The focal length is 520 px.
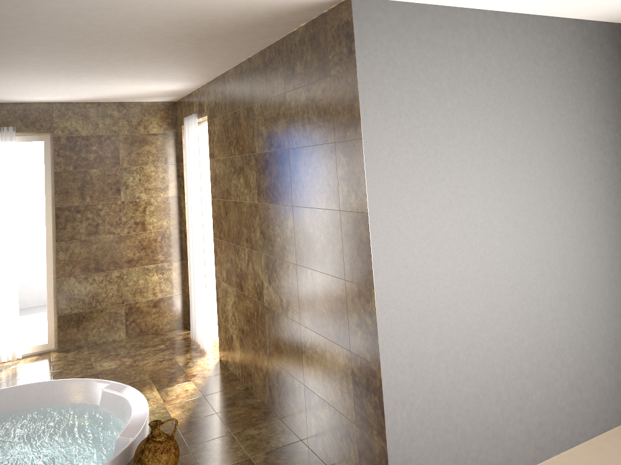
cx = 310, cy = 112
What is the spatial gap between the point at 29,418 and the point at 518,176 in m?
3.61

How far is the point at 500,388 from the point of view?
2.75 m

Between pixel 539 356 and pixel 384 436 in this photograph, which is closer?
pixel 384 436

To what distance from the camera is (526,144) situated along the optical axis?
3055 mm

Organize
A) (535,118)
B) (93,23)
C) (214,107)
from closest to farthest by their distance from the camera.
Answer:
(93,23), (535,118), (214,107)

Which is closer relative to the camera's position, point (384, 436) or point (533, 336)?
point (384, 436)

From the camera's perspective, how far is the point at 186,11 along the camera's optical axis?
267 cm

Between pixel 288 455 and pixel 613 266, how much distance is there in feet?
7.49

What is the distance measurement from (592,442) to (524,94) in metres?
2.01

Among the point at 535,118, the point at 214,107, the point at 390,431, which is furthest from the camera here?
the point at 214,107

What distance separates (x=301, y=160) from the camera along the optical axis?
3150mm

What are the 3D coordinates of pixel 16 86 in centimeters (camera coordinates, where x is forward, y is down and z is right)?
(439, -22, -246)

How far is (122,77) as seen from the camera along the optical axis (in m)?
4.31

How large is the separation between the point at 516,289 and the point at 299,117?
1551 millimetres

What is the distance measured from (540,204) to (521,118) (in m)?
0.51

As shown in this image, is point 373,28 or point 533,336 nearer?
point 373,28

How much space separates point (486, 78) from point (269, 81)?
140cm

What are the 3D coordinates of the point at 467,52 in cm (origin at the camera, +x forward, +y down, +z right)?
(293, -33, 88)

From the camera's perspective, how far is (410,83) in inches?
107

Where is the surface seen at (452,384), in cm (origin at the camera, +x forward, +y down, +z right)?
(261, 136, 71)

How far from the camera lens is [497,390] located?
2.74 m

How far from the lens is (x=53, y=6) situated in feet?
8.06

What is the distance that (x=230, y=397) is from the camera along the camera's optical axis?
3.89 metres
